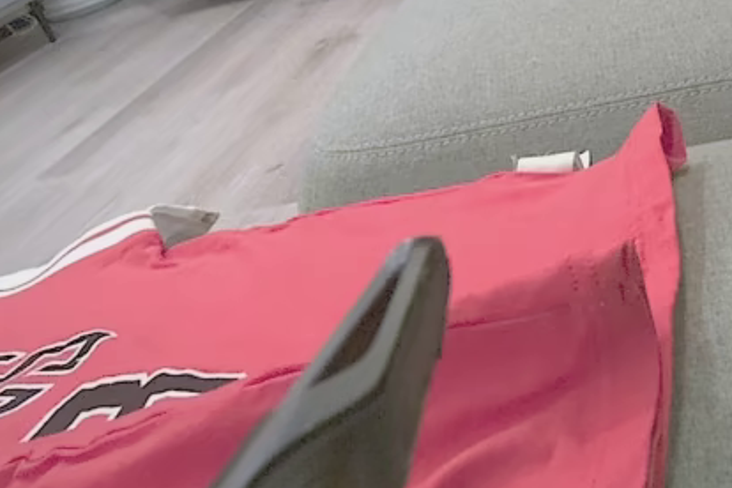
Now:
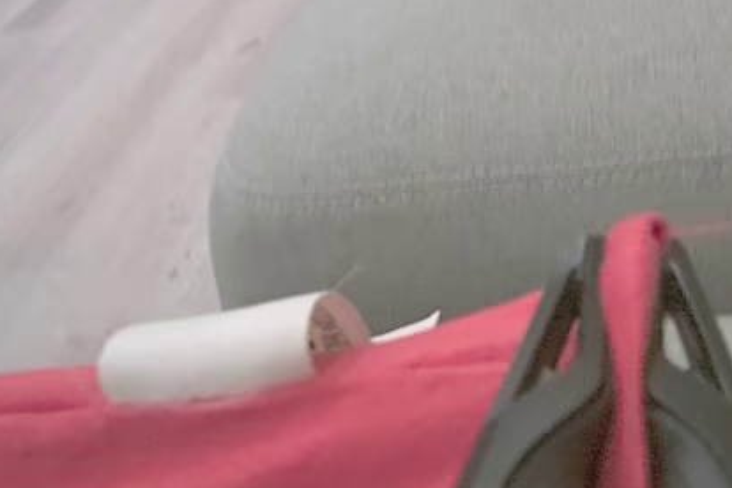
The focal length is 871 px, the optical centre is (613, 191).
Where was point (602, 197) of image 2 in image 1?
[612, 120]
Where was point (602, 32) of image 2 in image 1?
[603, 21]
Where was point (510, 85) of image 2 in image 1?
[538, 58]
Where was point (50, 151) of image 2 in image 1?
hidden
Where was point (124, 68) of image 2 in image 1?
[157, 195]
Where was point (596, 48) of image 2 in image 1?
[600, 30]
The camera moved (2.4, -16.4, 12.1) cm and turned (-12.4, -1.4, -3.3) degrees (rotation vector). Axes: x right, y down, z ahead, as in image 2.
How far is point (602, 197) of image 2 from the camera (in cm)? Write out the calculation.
In image 1: (612, 120)
Lens distortion: small
Without the rotation = (612, 120) rotated by (12.4, 1.4, 3.3) degrees = (644, -76)
Disparity in y = -76 - 197 = -273 px
Pixels from centre = -76 - 191 = -267 px
Depth = (focal length * move down - pixels from centre * move ahead) / disparity = (871 * (-16.4) - (-267) * 12.1) / (-273) = (-14284.4 - (-3230.7)) / (-273) = -11053.7 / (-273) = 40.5 cm
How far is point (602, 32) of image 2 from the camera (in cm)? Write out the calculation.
In image 1: (603, 21)
Lens distortion: small
Without the rotation = (603, 21) rotated by (12.4, 1.4, 3.3) degrees = (641, -186)
Disparity in y = -186 - 32 = -218 px
Pixels from centre = -186 - 191 = -377 px
Depth = (focal length * move down - pixels from centre * move ahead) / disparity = (871 * (-16.4) - (-377) * 12.1) / (-218) = (-14284.4 - (-4561.7)) / (-218) = -9722.7 / (-218) = 44.6 cm
